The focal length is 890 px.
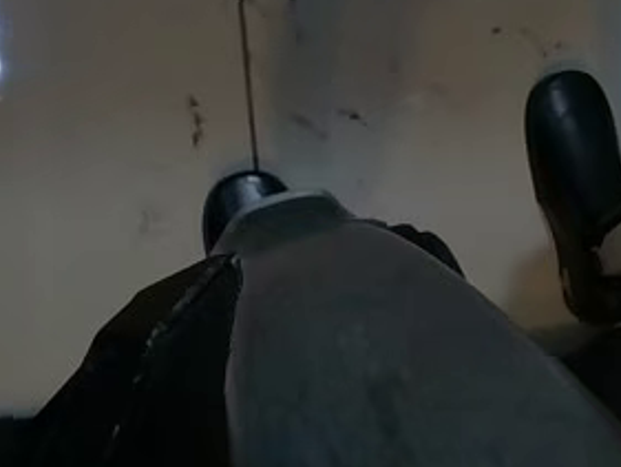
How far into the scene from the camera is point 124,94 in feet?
1.958

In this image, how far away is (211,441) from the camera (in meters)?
0.101

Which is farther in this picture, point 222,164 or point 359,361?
point 222,164

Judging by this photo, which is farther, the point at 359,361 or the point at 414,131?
the point at 414,131

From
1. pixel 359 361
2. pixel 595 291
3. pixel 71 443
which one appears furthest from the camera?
pixel 595 291

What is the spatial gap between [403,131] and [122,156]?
0.189 metres

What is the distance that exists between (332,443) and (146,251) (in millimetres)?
496

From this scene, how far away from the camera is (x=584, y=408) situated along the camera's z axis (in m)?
0.133

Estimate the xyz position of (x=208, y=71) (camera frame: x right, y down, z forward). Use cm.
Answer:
(-6.6, -10.7, 59.9)

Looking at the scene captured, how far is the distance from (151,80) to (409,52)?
0.175 meters

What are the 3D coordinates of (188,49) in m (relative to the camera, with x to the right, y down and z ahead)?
(-0.079, -0.121, 0.596)

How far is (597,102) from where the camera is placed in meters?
0.617

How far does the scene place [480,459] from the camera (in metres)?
0.120

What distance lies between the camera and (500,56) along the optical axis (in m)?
0.619

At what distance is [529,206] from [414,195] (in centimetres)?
8.7

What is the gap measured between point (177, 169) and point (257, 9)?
0.119m

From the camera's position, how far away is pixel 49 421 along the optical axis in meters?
0.082

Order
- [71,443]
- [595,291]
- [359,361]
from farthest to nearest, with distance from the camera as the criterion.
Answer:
1. [595,291]
2. [359,361]
3. [71,443]

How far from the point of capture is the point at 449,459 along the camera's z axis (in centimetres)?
12.1

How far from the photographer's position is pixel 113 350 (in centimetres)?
8.8

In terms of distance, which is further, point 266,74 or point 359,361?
point 266,74

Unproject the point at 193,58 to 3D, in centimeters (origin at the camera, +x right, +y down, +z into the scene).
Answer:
(-7.6, -11.6, 59.7)

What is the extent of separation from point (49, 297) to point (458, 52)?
32.1 centimetres
